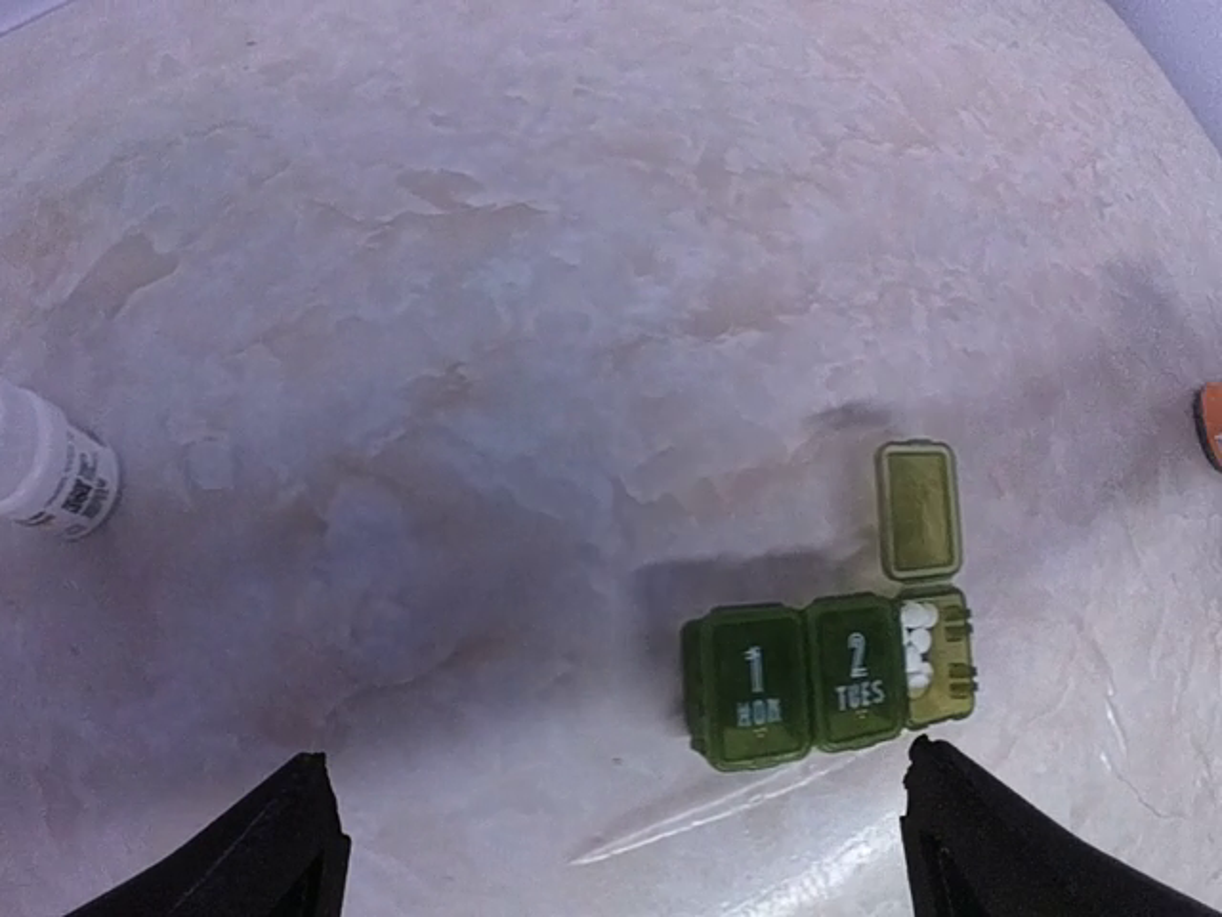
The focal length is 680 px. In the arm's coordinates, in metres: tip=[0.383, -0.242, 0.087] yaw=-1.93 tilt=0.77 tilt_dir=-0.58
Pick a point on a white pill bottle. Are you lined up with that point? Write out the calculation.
White pill bottle: at (58, 472)
Where the gripper would land if lowered straight down: (559, 737)
Offset right in the picture ≈ -0.131 m
Offset up in the picture ≈ 0.058 m
Picture right, in the arm's axes = (cos(yaw), sin(yaw)) = (cos(-1.93), sin(-1.93)) = (-0.352, -0.936)
Picture up, in the arm's axes = (-sin(yaw), cos(yaw)) = (0.936, -0.352)
Move = offset right × picture right + offset up × picture up = -0.131 × (-0.352, -0.936) + 0.058 × (0.936, -0.352) = (0.100, 0.102) m
New position = tip + move = (0.383, -0.242) + (0.100, 0.102) = (0.483, -0.140) m
Length of the move = √(0.100² + 0.102²) = 0.143 m
Lined up (within 0.02 m)? 0.143 ≥ 0.02, so no
